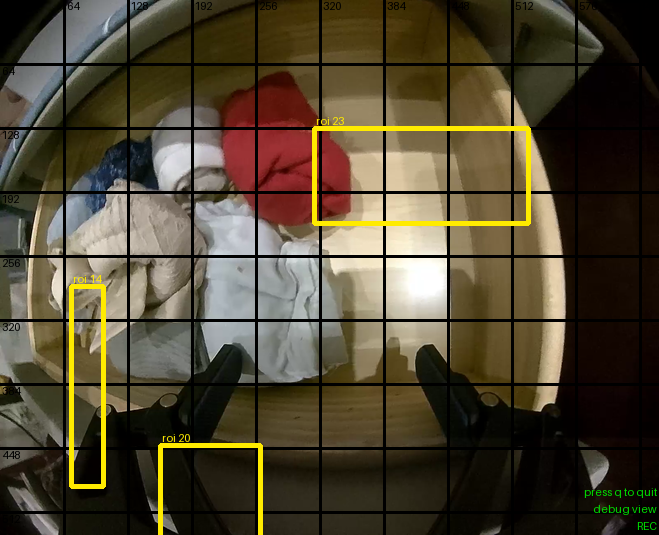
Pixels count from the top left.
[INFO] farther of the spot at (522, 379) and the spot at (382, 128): spot at (382, 128)
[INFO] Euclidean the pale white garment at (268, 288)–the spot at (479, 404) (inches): 4.3
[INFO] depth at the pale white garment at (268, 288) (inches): 5.1
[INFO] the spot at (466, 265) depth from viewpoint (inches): 6.2
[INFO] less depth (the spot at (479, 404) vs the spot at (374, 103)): spot at (479, 404)
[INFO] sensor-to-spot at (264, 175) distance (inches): 5.0
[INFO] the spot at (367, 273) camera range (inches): 6.6
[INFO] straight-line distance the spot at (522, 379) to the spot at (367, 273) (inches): 4.6
